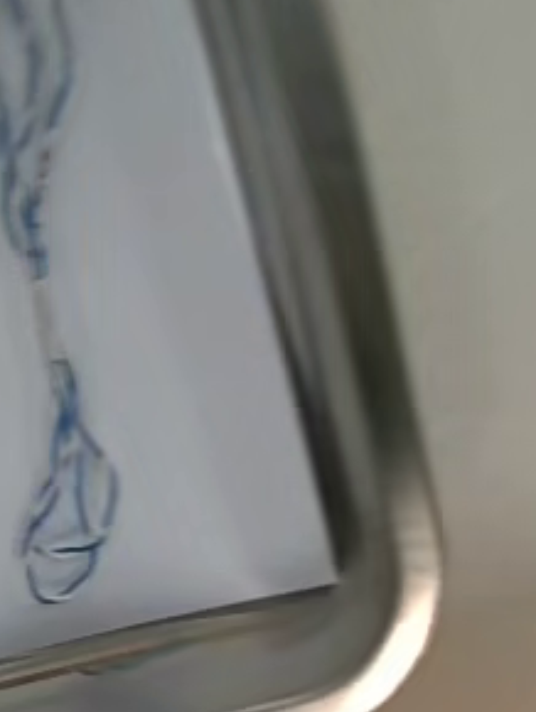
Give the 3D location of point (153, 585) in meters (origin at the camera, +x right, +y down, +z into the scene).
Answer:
(-0.028, 0.056, 0.231)

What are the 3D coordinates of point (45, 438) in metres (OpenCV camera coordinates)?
(-0.052, 0.019, 0.224)

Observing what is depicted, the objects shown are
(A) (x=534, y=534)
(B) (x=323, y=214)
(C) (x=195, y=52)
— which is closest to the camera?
(B) (x=323, y=214)

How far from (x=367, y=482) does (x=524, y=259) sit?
0.218 ft

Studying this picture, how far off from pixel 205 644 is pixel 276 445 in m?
0.051

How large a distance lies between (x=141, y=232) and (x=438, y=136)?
0.234 ft

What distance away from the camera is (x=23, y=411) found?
0.223 metres

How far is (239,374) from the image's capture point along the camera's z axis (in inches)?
8.91

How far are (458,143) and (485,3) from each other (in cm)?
3.1

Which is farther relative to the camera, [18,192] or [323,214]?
[18,192]

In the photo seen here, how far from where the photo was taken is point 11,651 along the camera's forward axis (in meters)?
0.230

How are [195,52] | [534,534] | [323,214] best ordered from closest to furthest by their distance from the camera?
1. [323,214]
2. [195,52]
3. [534,534]

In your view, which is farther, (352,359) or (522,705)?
(522,705)

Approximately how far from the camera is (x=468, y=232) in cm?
23.0

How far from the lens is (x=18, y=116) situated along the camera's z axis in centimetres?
21.4

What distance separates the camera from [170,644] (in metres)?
0.230

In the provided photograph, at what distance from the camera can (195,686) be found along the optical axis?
0.714ft

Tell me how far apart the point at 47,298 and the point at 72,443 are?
34 millimetres

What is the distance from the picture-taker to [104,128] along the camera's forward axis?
21.6 centimetres

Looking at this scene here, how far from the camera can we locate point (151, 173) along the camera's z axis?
218mm

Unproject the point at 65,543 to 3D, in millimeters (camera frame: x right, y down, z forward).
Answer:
(-48, 45, 228)

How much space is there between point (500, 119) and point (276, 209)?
5.7cm
